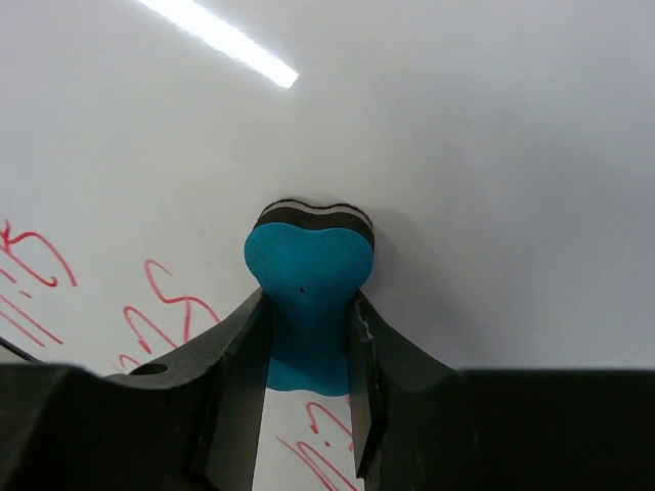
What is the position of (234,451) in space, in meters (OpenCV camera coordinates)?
(-0.019, 0.042, 0.083)

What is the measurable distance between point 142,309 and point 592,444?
0.185 metres

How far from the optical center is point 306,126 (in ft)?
0.417

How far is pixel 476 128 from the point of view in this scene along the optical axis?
115 mm

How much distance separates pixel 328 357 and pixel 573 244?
8.7 centimetres

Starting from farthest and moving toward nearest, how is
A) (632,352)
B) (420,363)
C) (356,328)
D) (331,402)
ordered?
(331,402) → (632,352) → (356,328) → (420,363)

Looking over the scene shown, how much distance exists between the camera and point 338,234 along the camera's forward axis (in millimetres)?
115

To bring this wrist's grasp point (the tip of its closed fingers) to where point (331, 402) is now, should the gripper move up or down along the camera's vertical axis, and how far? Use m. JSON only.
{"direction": "down", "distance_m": 0.054}

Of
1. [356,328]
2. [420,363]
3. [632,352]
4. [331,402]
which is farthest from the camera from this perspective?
[331,402]

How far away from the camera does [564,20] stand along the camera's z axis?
3.88 inches

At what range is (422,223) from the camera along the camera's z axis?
0.134 meters

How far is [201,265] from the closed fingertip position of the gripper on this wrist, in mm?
48

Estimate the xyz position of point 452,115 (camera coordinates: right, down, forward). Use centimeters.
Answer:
(3.6, -3.9, 11.5)

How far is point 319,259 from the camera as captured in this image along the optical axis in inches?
4.66

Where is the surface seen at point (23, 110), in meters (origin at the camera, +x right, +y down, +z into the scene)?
(-0.112, -0.052, 0.146)

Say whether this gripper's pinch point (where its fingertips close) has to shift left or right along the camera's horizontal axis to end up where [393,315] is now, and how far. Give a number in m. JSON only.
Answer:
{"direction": "right", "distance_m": 0.031}

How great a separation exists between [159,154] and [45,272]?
0.092 m

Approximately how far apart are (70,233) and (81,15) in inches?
3.36

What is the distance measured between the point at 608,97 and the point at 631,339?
0.270 ft

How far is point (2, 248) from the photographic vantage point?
0.591 feet

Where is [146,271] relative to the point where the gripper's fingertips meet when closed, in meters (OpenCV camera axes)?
(-0.071, -0.008, 0.020)

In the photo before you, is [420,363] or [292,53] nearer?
[420,363]

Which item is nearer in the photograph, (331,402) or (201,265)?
(201,265)

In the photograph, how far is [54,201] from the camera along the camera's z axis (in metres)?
0.163

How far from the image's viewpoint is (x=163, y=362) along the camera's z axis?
80 millimetres

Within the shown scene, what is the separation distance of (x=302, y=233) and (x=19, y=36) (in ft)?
0.390

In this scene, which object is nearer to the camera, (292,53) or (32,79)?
(292,53)
